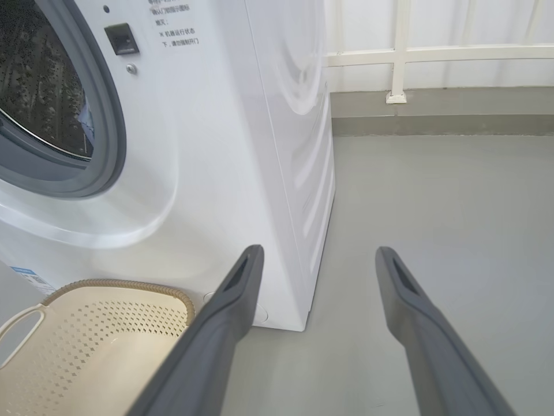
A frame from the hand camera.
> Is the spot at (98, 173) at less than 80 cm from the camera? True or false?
true
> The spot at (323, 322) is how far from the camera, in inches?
19.7 in
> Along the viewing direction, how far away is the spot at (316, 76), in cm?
47.5 cm
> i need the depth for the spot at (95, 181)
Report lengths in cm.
37.1 cm
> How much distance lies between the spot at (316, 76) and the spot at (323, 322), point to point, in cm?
43.1 cm
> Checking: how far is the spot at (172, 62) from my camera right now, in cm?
22.0 cm
